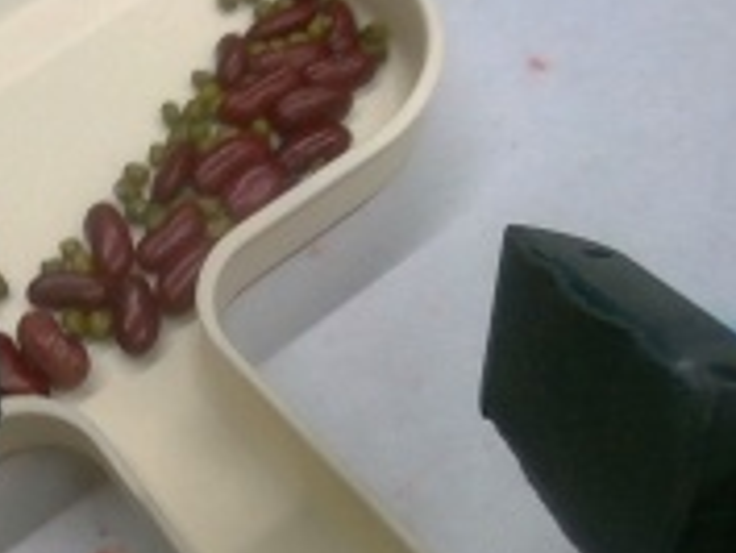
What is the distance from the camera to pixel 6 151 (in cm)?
17.3

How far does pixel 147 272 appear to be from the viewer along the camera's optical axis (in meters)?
0.156

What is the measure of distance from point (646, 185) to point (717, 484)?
10.0cm

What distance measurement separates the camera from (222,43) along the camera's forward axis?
183mm

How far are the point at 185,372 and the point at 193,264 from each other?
0.065ft

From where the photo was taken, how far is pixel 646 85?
0.617 feet

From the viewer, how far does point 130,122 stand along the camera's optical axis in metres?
0.178

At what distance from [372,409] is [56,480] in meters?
0.053

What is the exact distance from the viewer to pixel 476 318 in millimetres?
159

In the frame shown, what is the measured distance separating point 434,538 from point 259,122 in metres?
0.083

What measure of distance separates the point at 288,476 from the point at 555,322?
2.31 inches

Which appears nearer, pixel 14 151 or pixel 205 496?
pixel 205 496

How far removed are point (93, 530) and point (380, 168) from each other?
0.257 ft

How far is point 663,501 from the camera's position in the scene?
8.5 centimetres

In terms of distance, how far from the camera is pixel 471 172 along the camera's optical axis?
0.574 feet

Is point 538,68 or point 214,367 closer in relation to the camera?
point 214,367

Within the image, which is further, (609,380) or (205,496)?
(205,496)

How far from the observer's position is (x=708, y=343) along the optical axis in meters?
0.088

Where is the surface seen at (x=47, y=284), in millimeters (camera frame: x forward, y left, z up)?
(152, 56, -1)

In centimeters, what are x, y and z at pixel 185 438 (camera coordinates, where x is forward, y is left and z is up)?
(14.4, 3.0, -2.7)

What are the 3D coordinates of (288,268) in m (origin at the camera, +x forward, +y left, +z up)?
(0.162, 0.015, 0.001)

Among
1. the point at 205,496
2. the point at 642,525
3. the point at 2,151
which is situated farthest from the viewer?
the point at 2,151

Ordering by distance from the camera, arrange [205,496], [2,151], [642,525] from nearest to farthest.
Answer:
[642,525] → [205,496] → [2,151]
